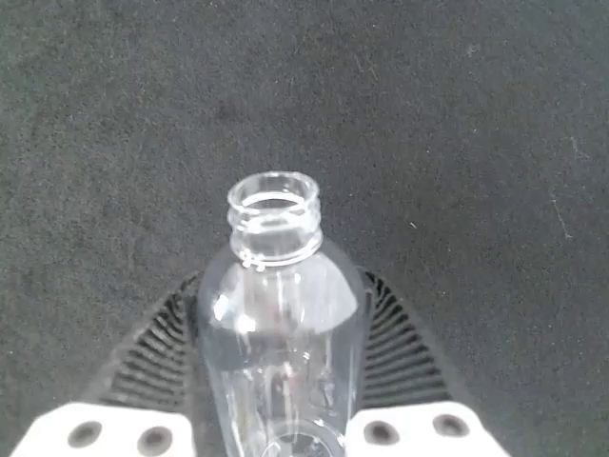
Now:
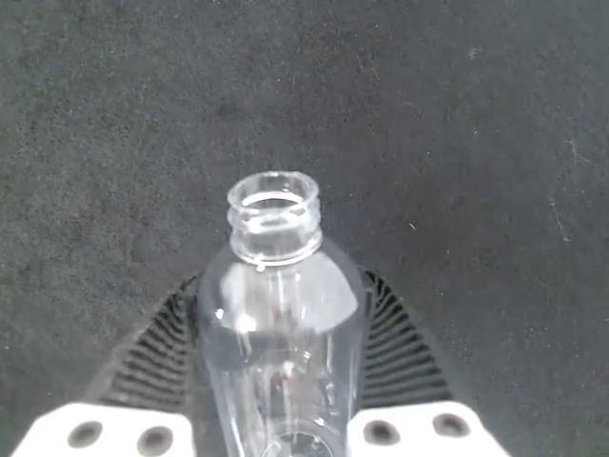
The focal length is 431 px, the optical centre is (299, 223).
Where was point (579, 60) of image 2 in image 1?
[578, 56]
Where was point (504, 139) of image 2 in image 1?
[504, 136]
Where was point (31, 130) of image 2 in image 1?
[32, 136]
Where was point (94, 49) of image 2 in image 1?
[93, 54]
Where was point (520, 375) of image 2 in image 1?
[525, 373]
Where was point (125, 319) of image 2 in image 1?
[127, 322]
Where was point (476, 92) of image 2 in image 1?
[474, 90]
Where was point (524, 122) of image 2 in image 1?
[524, 119]
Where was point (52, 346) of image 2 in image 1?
[56, 350]
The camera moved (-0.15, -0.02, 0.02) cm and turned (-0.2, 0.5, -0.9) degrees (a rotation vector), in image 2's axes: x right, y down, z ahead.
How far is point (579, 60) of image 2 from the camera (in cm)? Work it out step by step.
Same point in image 1: (578, 56)
Lens distortion: small
With the camera's turn undone = (578, 56) rotated by (0.2, -0.5, 0.9) degrees = (576, 60)
Disparity in x = 576 - 579 = -3 px, too small to triangulate
Estimated depth ≈ 19.6 cm
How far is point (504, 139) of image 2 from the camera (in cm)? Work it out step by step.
Same point in image 1: (504, 136)
Lens distortion: small
With the camera's turn undone = (504, 136) rotated by (0.2, -0.5, 0.9) degrees = (501, 138)
Disparity in x = 501 - 504 = -3 px, too small to triangulate
Estimated depth ≈ 19.9 cm
